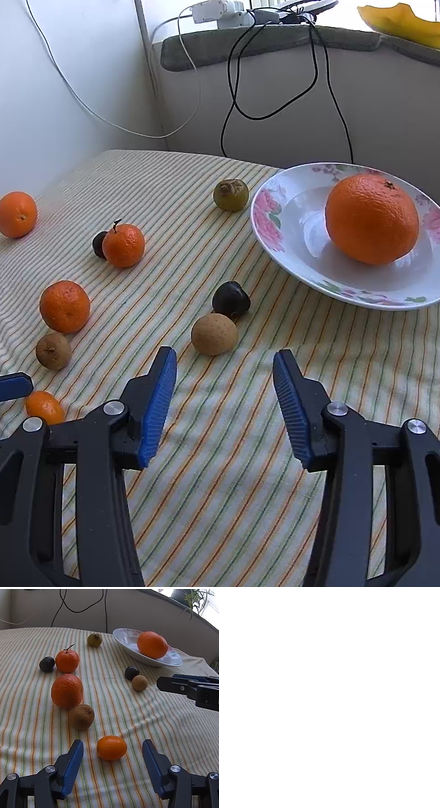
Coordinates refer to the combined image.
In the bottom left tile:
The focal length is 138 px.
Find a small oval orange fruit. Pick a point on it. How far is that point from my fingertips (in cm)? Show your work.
Where the fingertips would meet: pixel (112, 743), depth ~ 13.1 cm
Small oval orange fruit: pixel (111, 747), depth ~ 11.6 cm
Forward = object depth - fingertip depth = 11.6 - 13.1 = -1.5 cm
Right of the fingertips ~ -0.1 cm
Down from the fingertips ~ 0.0 cm
Total distance = sqrt(forward**2 + right**2 + down**2) = sqrt((-1.5)**2 + (-0.1)**2 + 0.0**2) = 1.5 cm
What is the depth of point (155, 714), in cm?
18.5
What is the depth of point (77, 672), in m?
0.21
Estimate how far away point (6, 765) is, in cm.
9.0
